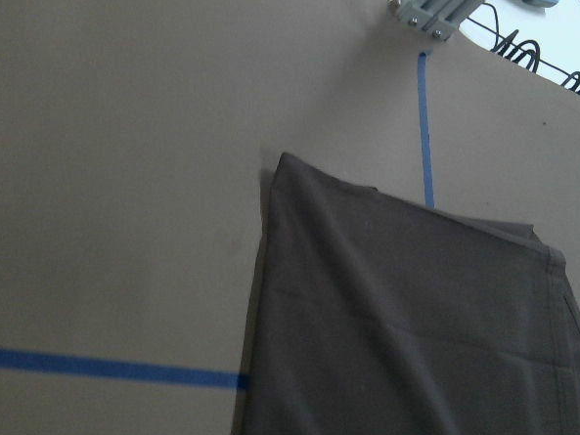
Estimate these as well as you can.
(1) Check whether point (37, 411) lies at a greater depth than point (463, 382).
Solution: no
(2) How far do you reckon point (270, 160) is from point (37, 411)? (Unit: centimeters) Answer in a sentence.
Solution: Point (270, 160) and point (37, 411) sit about 21.6 cm from each other.
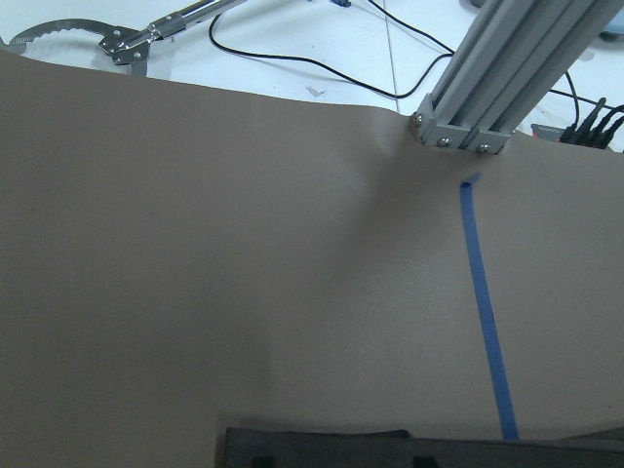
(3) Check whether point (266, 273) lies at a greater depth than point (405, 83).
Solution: no
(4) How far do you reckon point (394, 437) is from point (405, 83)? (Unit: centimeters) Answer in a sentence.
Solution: Point (394, 437) and point (405, 83) sit about 42.3 cm from each other.
